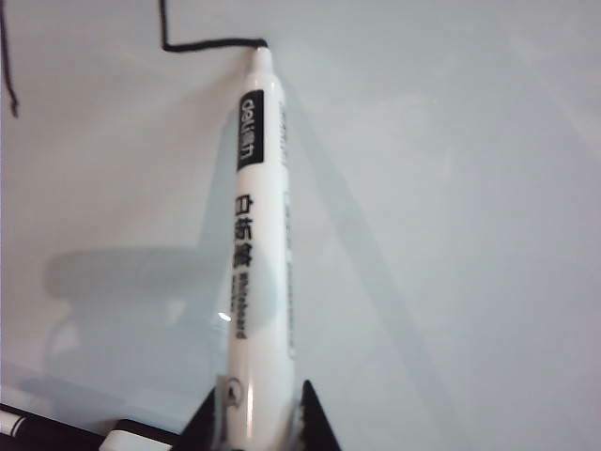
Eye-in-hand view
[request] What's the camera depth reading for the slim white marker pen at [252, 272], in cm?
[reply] 10.0
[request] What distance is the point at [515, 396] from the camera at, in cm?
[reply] 24.5
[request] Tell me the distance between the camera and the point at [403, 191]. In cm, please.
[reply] 17.6
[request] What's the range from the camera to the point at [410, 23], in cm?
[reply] 14.0
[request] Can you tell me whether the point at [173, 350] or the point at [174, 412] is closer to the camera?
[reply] point at [173, 350]
